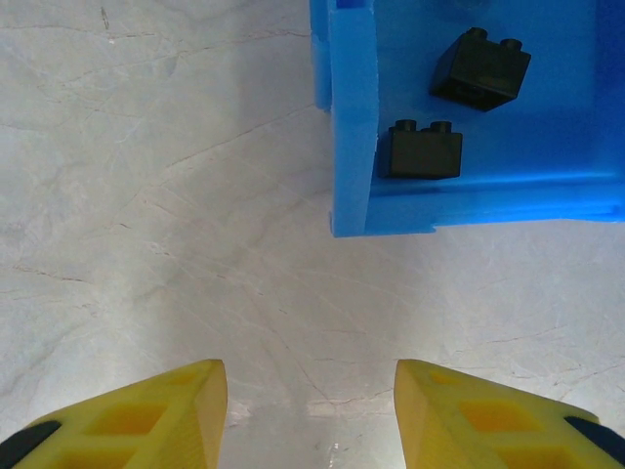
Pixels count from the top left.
To remove the part of the blue bin located at (543, 156) from the shot by discarding one half, right or left, which half goes? -> right
Which side, right or left, should the arm veer to deliberately nudge the blue bin located at (543, 156)? -> right
